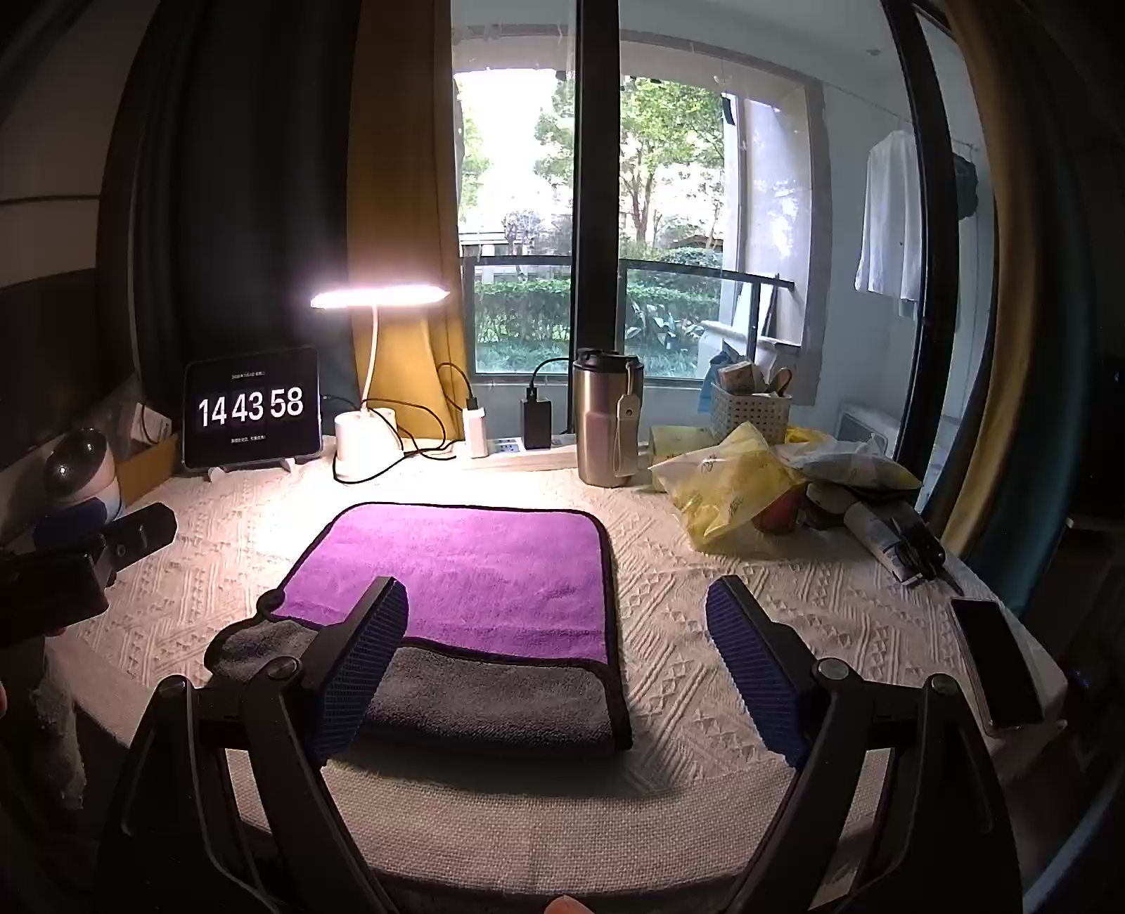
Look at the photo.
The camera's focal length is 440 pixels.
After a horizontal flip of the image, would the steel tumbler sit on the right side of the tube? yes
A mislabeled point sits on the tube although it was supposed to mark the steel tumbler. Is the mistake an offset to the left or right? right
